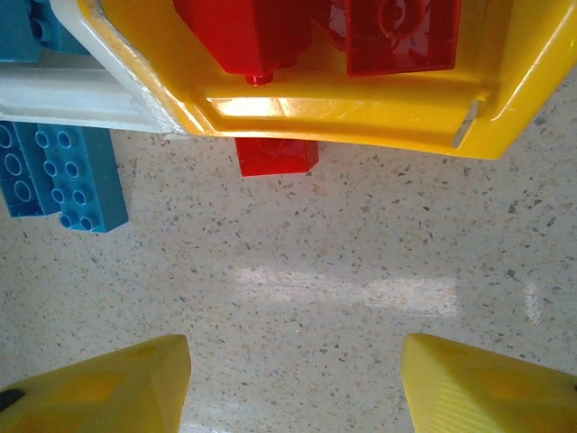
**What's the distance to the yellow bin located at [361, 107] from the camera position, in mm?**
Around 111 millimeters

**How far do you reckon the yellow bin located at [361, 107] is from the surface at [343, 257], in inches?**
Around 3.6 inches

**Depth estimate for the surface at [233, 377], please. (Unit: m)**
Around 0.247 meters

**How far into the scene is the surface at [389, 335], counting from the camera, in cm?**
Around 19.4 centimeters

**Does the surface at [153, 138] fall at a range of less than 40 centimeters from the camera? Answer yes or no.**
Yes

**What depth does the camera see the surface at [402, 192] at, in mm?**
Around 163 millimeters

